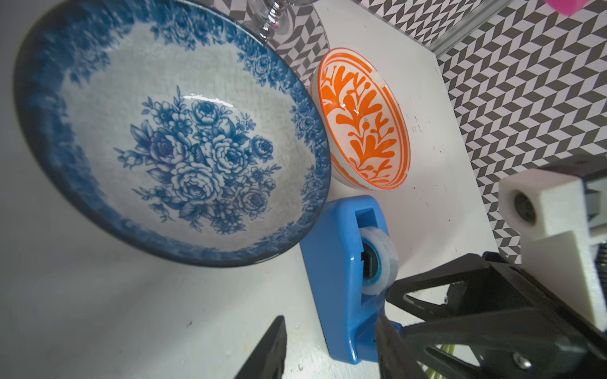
closest to lens, the orange-patterned bowl at pixel (360, 125) or the blue dispenser at pixel (332, 262): The blue dispenser
the blue-patterned bowl at pixel (171, 137) depth: 12.6 cm
depth reading for point (282, 340): 7.9 cm
